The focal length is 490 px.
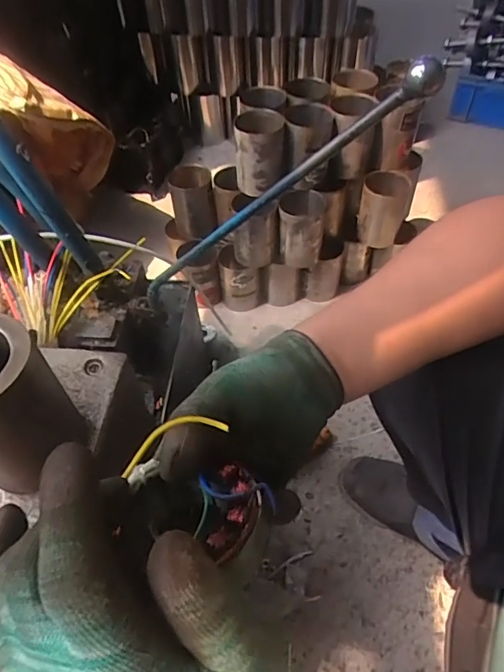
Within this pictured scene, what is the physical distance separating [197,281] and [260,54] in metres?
0.788

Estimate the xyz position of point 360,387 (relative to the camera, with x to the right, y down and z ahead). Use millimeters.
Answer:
(79, 38, 359)

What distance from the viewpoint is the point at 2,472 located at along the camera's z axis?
392 millimetres

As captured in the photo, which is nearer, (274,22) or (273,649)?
(273,649)

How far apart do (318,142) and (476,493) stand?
636 millimetres

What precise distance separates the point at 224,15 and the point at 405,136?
0.780m

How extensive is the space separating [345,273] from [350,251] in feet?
0.207

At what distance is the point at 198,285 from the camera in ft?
3.607

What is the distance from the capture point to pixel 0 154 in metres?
0.488

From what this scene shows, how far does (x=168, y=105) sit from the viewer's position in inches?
58.58

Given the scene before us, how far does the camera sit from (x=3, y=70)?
884 mm

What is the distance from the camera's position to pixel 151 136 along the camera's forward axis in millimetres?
1390

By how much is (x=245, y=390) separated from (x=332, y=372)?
0.075 metres

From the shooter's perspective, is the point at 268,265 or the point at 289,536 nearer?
the point at 289,536

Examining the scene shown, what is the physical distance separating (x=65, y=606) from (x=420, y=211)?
51.64 inches

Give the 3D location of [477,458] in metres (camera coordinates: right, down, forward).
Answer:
(0.212, 0.115, 0.461)

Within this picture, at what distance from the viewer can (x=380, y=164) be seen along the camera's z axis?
0.983 m

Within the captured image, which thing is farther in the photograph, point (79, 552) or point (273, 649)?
point (273, 649)

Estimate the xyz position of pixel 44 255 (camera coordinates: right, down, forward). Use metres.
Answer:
(-0.260, -0.101, 0.614)

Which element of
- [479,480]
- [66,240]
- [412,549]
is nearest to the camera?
[479,480]

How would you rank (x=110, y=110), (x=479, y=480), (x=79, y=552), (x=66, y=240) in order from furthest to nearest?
(x=110, y=110) → (x=66, y=240) → (x=479, y=480) → (x=79, y=552)

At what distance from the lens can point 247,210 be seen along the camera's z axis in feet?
1.637

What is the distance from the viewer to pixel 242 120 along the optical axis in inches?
36.18
